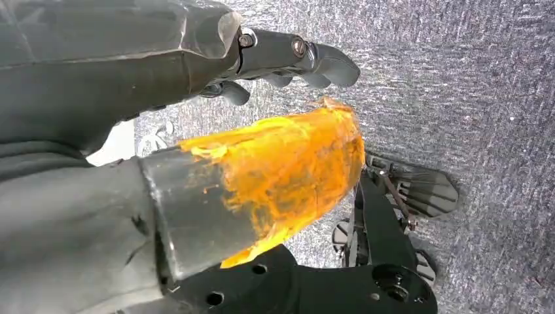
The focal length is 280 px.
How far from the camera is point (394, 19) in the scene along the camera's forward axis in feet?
1.647

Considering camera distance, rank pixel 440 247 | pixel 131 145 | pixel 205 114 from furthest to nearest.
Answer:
pixel 131 145 → pixel 205 114 → pixel 440 247

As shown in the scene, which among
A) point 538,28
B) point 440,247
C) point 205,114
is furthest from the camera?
point 205,114

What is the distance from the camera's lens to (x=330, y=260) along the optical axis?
2.232ft

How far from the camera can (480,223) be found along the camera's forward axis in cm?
47.5

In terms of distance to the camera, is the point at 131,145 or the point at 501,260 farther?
the point at 131,145

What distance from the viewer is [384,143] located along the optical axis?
0.550 metres

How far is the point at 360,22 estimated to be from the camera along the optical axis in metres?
0.540

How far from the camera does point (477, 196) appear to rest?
0.471 meters

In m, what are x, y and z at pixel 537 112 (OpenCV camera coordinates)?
(0.378, -0.068, 0.411)

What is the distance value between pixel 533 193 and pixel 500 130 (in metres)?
0.109

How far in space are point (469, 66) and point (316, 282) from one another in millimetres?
436

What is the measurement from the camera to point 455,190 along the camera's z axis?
0.481 meters

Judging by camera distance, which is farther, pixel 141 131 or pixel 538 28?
pixel 141 131

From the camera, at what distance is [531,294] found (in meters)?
0.450

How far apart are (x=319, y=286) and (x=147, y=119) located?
3.510ft

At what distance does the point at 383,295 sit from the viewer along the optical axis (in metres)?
0.217

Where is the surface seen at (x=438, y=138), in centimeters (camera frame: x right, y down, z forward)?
(27.6, -3.6, 49.3)

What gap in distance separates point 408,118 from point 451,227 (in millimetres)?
214

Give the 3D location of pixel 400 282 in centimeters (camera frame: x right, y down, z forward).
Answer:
(10.4, 10.9, 24.6)

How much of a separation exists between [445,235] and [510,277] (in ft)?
0.362

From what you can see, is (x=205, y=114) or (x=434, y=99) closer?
(x=434, y=99)

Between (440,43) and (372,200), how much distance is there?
0.977ft
